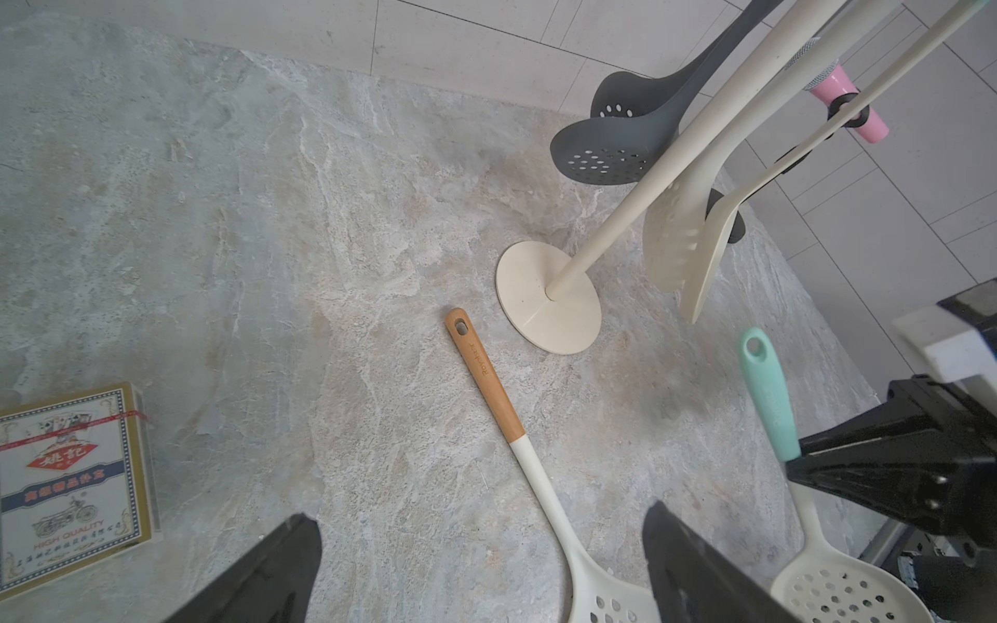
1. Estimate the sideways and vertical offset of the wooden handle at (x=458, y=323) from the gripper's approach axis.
left: 2.4 cm and down: 5.5 cm
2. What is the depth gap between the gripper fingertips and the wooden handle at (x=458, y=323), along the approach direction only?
approx. 22.5 cm
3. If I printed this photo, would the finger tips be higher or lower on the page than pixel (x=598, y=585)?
higher
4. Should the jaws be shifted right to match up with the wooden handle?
no
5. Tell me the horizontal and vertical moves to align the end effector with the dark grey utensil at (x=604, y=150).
right: 9.4 cm and up: 8.0 cm
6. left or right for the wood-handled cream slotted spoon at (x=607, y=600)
right
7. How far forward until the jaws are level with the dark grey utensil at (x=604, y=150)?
approx. 24.0 cm
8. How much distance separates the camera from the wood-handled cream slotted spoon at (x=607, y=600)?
approx. 27.9 cm
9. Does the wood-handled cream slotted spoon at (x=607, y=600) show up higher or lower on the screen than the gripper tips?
lower
